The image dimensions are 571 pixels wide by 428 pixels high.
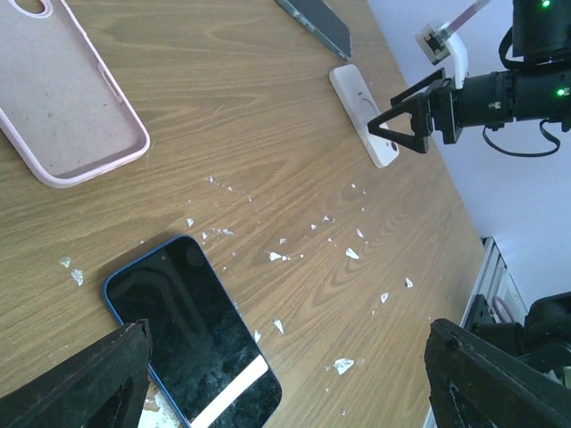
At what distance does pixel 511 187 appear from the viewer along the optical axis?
69.1cm

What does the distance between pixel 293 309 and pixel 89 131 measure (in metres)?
0.209

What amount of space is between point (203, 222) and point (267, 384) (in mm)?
130

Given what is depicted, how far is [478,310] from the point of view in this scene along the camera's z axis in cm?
56.8

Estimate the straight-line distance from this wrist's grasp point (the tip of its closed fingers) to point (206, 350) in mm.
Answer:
157

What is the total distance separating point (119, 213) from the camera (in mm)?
228

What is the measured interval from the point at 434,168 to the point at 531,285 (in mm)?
364

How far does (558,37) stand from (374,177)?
0.765ft

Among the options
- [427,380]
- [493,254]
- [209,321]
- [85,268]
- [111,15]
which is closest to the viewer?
[85,268]

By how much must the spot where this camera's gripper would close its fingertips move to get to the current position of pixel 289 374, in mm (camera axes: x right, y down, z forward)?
(4, 94, 189)

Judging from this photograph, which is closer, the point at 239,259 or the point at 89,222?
the point at 89,222

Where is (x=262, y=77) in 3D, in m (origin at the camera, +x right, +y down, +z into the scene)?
(-0.023, -0.151, 0.374)

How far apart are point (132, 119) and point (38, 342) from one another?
0.150 meters

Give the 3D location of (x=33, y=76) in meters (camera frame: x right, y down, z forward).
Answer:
(-0.154, -0.087, 0.212)

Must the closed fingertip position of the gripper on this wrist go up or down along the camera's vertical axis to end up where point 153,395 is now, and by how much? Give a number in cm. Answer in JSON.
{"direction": "down", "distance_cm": 7.4}

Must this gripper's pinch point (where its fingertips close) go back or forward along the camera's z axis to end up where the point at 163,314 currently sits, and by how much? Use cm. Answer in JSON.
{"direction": "forward", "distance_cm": 12.5}

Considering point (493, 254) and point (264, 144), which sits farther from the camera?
point (493, 254)

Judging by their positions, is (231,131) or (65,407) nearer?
(65,407)

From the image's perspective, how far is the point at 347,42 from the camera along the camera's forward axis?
52.1cm

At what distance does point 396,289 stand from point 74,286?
0.352 metres

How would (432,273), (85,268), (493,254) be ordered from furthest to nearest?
(493,254) > (432,273) > (85,268)

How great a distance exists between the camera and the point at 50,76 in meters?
0.219

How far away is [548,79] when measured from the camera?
1.137ft

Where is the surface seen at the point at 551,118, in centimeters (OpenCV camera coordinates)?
(28.0, -10.4, 36.2)

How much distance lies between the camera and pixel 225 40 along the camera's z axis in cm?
34.9

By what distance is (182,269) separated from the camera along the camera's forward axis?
9.32 inches

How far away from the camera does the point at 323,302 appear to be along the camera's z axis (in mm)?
335
